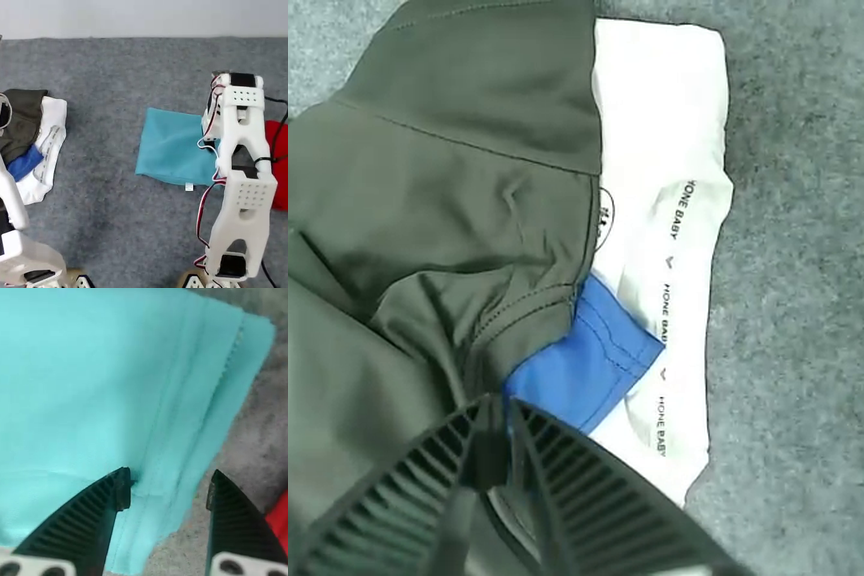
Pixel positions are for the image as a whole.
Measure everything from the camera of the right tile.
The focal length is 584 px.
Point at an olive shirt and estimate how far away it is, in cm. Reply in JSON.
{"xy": [385, 235], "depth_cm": 25.4}
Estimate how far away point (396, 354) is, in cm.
22.7
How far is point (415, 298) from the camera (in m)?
0.248
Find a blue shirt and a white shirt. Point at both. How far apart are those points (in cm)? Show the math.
Blue shirt: pixel (579, 371), depth ≈ 25.1 cm
White shirt: pixel (666, 196), depth ≈ 25.0 cm
Offset across the image ≈ 8.3 cm
Depth offset = 25.1 − 25.0 = 0.1 cm
Straight-line distance = √(offset across the image² + depth offset²) = √(8.3² + 0.1²) = 8.3 cm
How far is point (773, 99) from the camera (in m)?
0.249
